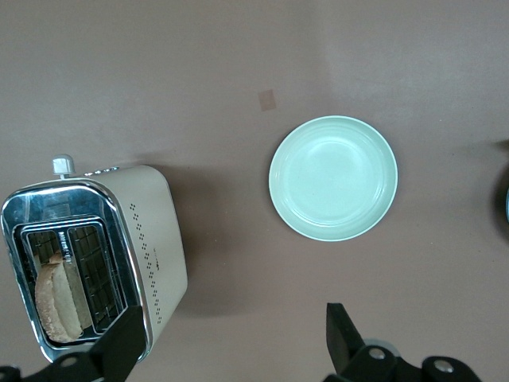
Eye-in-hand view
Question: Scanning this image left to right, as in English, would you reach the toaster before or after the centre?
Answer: before

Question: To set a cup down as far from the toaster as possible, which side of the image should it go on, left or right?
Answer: right

